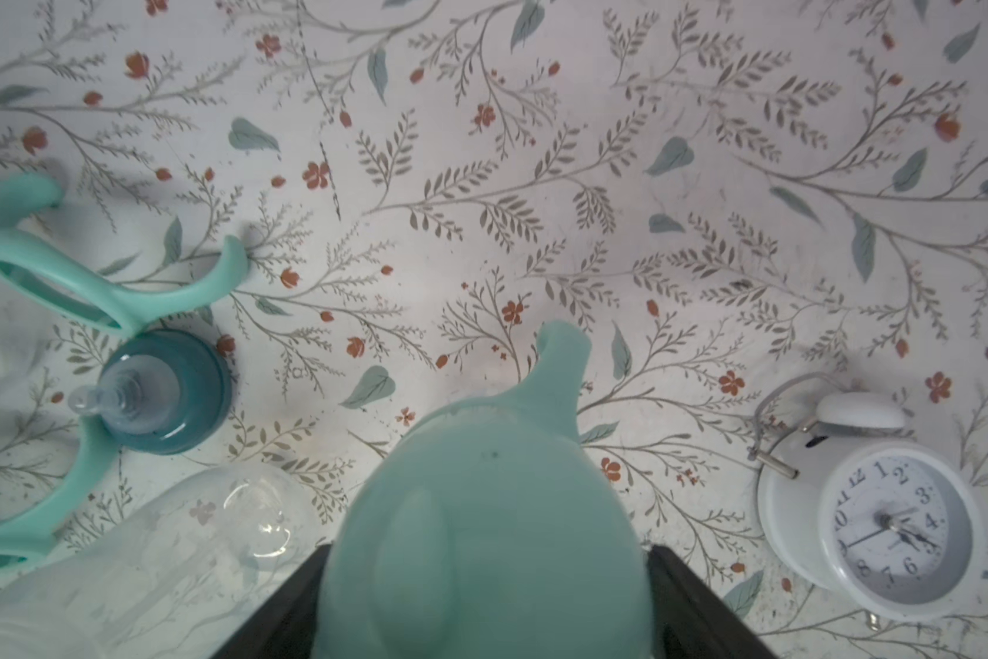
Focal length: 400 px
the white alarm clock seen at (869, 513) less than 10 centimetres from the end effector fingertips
nope
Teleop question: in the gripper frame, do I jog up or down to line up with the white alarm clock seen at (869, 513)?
down
